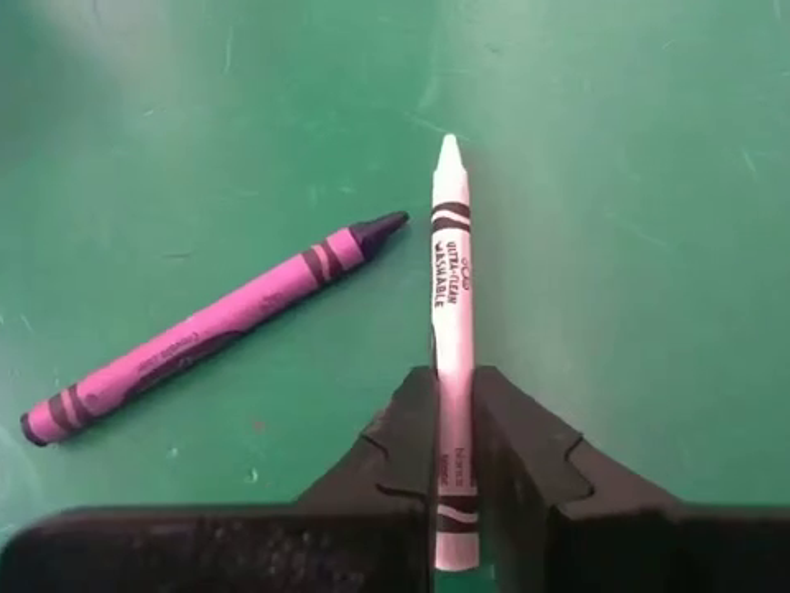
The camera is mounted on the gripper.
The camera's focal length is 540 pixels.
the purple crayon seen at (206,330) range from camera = 11.0 cm
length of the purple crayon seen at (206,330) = 9.0 cm
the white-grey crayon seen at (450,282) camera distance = 10.8 cm
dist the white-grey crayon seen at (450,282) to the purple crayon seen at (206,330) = 5.1 cm
